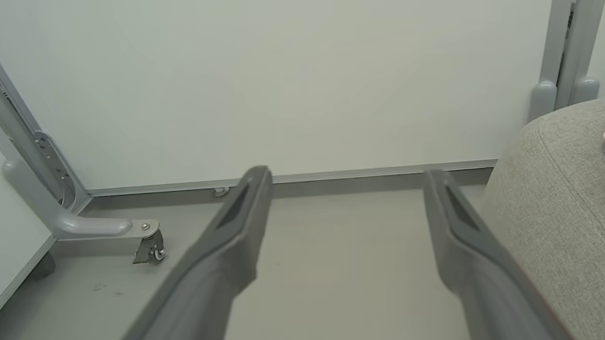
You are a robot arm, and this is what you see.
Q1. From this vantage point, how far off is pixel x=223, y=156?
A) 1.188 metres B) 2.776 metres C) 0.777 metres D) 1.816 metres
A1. C) 0.777 metres

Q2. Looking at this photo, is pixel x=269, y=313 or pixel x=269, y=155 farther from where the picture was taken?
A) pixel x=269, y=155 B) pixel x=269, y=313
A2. A) pixel x=269, y=155

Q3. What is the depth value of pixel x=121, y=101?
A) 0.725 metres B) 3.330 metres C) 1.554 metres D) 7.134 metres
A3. A) 0.725 metres

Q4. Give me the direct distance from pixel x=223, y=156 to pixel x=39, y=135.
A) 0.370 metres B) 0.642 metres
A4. A) 0.370 metres

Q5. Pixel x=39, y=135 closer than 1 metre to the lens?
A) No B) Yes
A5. B) Yes

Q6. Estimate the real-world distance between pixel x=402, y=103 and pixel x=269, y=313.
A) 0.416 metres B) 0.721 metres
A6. A) 0.416 metres

